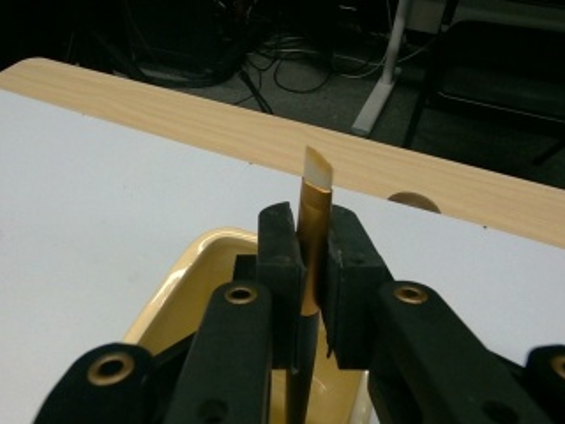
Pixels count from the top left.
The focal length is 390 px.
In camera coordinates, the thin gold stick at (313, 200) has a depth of 88 mm.
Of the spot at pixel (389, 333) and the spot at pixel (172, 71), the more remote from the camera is the spot at pixel (172, 71).
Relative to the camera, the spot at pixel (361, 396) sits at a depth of 98 mm.
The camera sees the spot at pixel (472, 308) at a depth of 259 mm.
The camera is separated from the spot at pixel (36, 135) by 376 mm.
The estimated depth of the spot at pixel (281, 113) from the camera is 1510 mm.
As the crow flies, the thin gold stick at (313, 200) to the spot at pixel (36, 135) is 391 mm.
